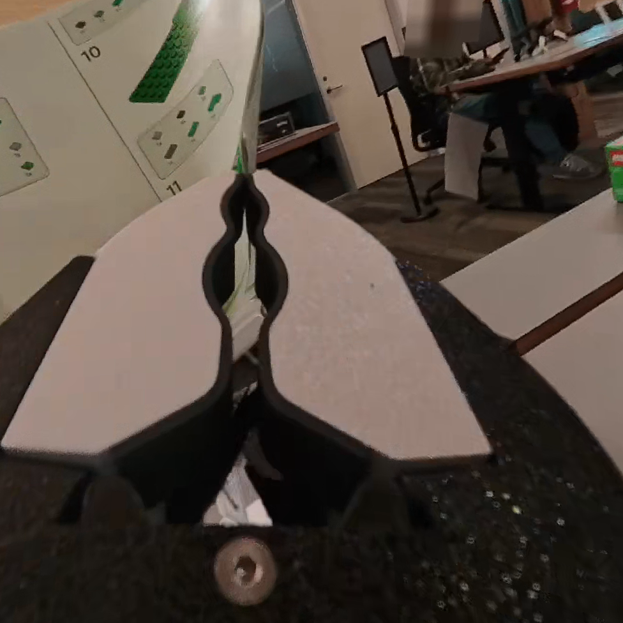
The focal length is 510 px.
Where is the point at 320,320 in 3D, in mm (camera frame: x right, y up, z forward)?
(1, 0, 86)

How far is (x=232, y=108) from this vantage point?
23.9 cm

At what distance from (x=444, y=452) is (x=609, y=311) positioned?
0.500m

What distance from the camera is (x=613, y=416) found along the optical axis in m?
0.398

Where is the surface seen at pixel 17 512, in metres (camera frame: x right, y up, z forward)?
(-0.033, -0.022, 0.059)

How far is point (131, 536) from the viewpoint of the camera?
0.055 m

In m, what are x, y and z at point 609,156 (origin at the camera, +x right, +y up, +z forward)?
(0.377, 0.210, 0.695)

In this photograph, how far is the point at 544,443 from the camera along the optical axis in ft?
0.245

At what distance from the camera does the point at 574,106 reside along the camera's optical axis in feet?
11.642

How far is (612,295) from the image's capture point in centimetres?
53.1

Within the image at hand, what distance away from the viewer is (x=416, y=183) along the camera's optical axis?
4.117 meters

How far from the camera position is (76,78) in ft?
0.717

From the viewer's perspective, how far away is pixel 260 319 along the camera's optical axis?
0.892ft
